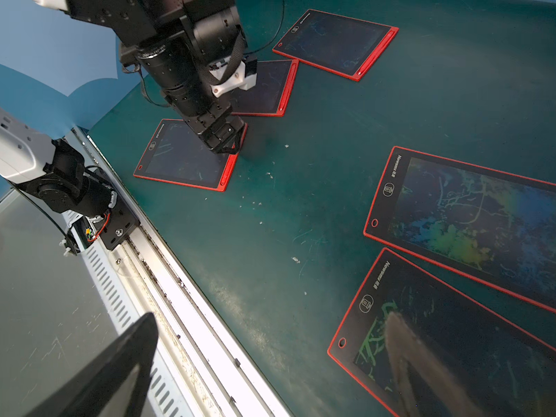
what is distance between the spot at pixel (432, 165) and the spot at pixel (395, 80)
(Unit: centimetres) Just the number.
=> 17.0
Ranking the spot at pixel (174, 96) and the spot at pixel (155, 63) by distance from the camera, which comes out farther?
=> spot at pixel (174, 96)
what depth is the spot at pixel (237, 389) at
(Unit: centimetres) Just the number.
=> 30.3
